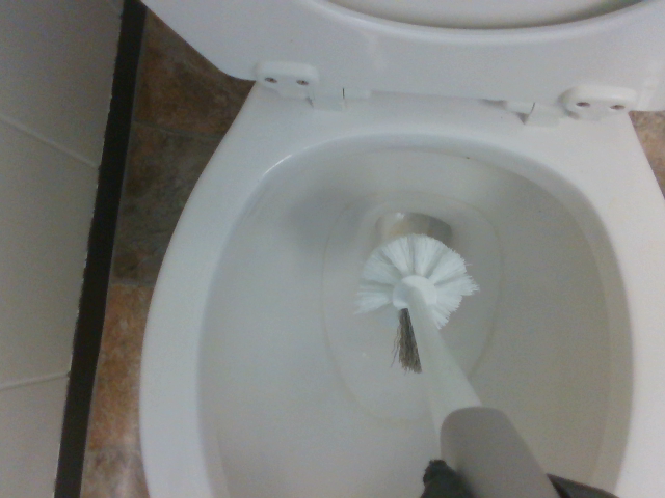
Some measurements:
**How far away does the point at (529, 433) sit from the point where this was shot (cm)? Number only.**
49.2

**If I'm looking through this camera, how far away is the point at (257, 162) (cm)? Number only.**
41.9

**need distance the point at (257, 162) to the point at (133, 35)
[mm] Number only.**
403

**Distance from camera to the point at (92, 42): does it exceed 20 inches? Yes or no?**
Yes

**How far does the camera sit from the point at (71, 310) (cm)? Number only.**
67.6

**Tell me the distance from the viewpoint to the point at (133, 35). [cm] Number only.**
72.8

